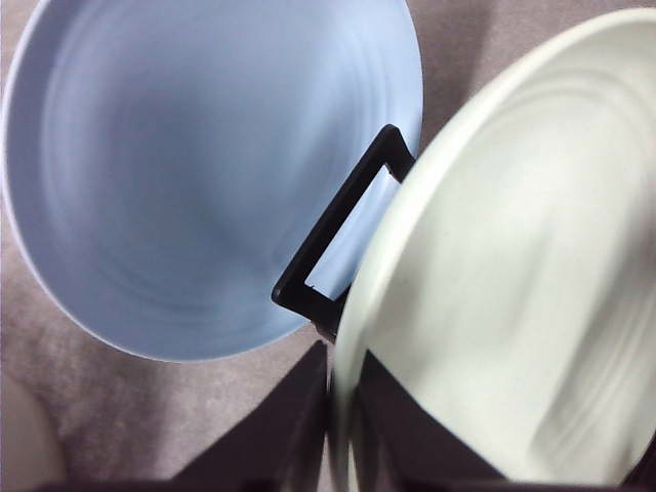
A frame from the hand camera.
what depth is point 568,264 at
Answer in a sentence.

I'd say 173 mm.

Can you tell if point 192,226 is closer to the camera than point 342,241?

yes

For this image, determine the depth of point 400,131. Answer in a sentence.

I'd estimate 237 mm.

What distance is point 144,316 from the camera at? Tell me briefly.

206 mm from the camera.

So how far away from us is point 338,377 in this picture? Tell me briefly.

Close to 102 mm.

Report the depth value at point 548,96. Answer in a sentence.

It's 135 mm away.

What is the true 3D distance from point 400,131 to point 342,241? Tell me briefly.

Around 74 mm, point to point.

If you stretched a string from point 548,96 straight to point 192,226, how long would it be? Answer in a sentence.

They're about 158 mm apart.

